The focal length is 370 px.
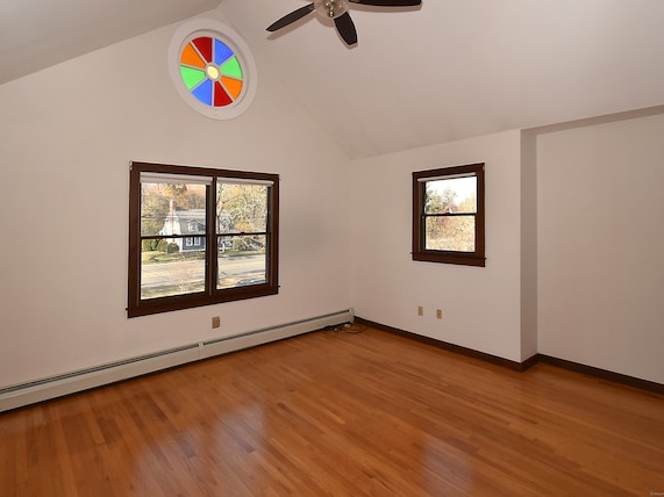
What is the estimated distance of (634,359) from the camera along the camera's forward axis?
333 cm

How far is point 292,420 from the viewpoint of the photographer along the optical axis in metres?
2.70

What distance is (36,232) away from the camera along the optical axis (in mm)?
2859

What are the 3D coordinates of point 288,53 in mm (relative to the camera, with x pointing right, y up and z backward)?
(-479, 2147, -4018)

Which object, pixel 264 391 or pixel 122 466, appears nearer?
pixel 122 466

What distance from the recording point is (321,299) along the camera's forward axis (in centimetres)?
500

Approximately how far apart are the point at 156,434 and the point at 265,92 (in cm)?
366

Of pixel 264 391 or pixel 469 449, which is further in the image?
pixel 264 391

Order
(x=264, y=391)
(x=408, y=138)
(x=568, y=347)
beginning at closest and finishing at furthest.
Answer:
(x=264, y=391), (x=568, y=347), (x=408, y=138)

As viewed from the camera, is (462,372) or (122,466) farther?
(462,372)

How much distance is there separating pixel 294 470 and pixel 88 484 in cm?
114

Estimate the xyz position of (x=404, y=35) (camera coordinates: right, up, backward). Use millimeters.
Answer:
(622, 1853, -3200)

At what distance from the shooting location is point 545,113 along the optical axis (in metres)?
3.33

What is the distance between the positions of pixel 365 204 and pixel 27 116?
3.75 m

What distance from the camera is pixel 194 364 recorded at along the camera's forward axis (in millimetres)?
3765

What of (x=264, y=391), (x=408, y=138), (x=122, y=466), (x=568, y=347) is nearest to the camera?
(x=122, y=466)

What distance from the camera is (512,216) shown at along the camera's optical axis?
3.69 meters

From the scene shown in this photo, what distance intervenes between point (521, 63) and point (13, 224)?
4213 millimetres

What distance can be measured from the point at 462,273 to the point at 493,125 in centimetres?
157

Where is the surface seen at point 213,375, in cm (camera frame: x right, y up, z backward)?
(-115, -123, -350)

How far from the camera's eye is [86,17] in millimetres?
2272

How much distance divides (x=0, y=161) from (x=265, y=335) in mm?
2918

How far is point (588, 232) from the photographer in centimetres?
356
